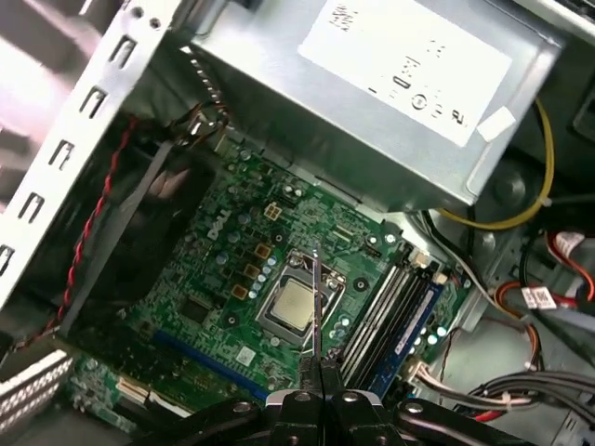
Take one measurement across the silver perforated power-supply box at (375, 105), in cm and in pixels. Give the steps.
Physical size ≈ 15.0 cm
Endpoints: (230, 105), (530, 105)
Apparent size = 530 - 230 = 300 px
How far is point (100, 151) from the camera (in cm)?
14.3
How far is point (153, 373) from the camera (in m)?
0.235
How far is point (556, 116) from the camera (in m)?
0.220
